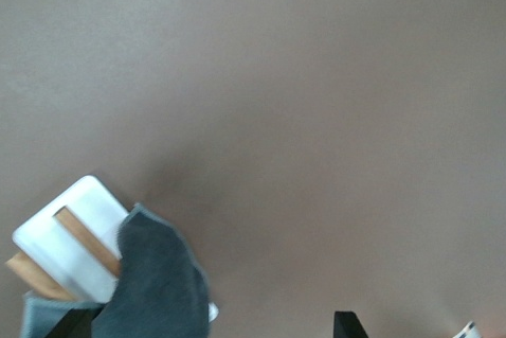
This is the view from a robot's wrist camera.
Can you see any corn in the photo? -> No, there isn't any.
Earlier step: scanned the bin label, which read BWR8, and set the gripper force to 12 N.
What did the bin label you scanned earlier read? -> The bin label read BWR8.
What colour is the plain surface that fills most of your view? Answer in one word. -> Brown
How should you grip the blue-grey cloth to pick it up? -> Pinch a raised fold, then lift.
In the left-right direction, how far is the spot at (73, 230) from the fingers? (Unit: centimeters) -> Left: 13.5 centimeters
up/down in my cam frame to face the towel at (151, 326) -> Down
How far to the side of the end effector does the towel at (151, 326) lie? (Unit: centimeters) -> Left: 6.5 centimeters
